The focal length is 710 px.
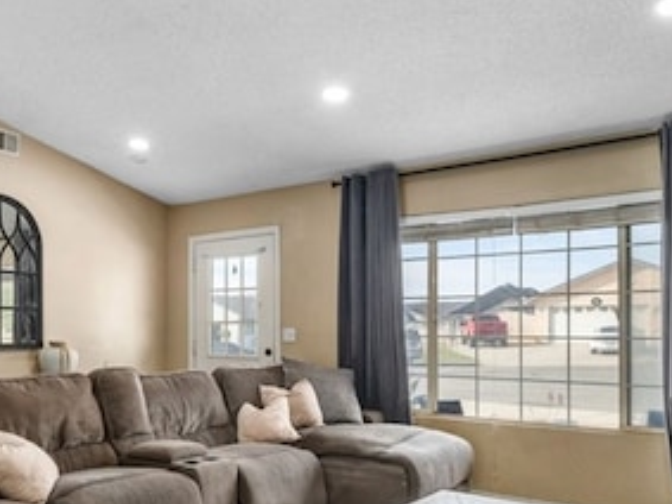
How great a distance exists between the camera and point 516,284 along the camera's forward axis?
534cm

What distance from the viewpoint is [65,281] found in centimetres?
557

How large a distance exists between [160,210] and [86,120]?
5.97ft

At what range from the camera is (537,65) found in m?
4.15

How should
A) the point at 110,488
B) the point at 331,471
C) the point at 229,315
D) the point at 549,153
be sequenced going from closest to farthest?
the point at 110,488 → the point at 331,471 → the point at 549,153 → the point at 229,315

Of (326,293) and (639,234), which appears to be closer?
(639,234)

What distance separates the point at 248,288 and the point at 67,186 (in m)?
1.81

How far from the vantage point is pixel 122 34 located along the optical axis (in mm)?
3977

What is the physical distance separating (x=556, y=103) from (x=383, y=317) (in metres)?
1.83

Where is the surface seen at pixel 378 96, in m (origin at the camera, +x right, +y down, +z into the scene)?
(0.21, -0.91, 4.52)

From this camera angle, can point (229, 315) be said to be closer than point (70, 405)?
No

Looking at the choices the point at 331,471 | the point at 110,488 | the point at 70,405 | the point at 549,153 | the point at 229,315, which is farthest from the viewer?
the point at 229,315

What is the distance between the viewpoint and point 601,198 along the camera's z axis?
507 centimetres

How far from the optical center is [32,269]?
5.29 m

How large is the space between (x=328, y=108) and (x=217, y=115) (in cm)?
77

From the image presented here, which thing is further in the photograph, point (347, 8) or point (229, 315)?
point (229, 315)

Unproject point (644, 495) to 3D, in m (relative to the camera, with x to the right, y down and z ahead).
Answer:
(1.83, 1.51, 4.74)

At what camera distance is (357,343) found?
18.3 feet

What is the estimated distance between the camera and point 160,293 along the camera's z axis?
6681 mm

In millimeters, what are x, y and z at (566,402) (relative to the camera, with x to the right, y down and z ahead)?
(1472, 1024, 5089)

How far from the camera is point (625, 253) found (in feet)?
16.5

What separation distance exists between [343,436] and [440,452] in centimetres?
61

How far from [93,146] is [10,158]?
66 centimetres
